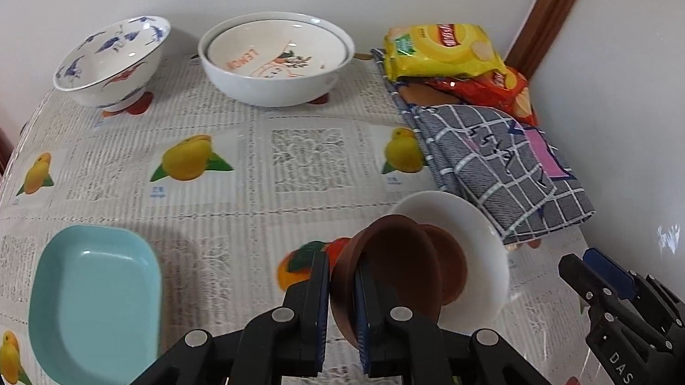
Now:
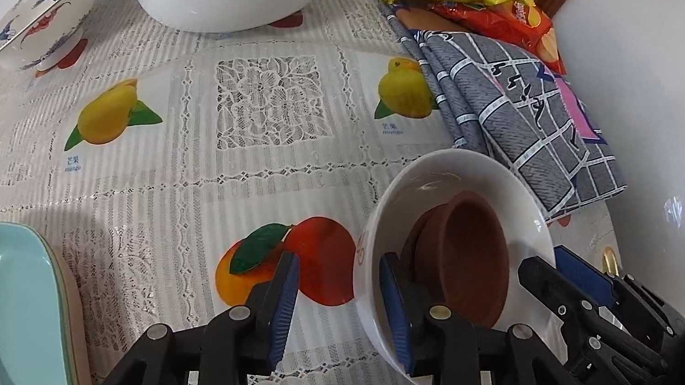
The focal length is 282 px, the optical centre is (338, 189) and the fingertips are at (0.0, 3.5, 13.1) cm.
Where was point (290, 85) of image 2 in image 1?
[324, 150]
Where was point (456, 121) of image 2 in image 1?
[440, 173]
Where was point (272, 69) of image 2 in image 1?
[310, 138]
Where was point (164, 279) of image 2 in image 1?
[239, 275]
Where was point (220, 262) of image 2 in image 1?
[280, 264]
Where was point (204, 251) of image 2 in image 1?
[269, 257]
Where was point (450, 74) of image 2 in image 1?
[435, 139]
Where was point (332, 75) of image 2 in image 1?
[351, 142]
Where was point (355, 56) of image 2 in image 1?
[368, 128]
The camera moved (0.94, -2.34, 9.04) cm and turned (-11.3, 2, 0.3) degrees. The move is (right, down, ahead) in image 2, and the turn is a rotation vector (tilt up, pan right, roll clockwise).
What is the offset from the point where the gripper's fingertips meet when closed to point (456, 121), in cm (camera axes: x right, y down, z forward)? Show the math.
In image 1: (440, 173)
Lens distortion: too large to triangulate
Depth by eye ≈ 21.0 cm
Right of the camera ≈ 9.6 cm
Down from the camera ≈ -5.5 cm
From the fingertips = (right, down, depth) − fingertips = (9.6, -5.5, 21.0) − (0.0, 3.5, 13.1) = (9.6, -9.0, 7.9) cm
Between the fingers? no
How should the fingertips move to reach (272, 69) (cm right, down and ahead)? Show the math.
In image 1: (310, 138)
Lens distortion: too large to triangulate
Depth by eye ≈ 20.1 cm
Right of the camera ≈ -5.2 cm
Down from the camera ≈ -9.4 cm
From the fingertips = (right, down, depth) − fingertips = (-5.2, -9.4, 20.1) − (0.0, 3.5, 13.1) = (-5.2, -12.9, 7.0) cm
Between the fingers? no
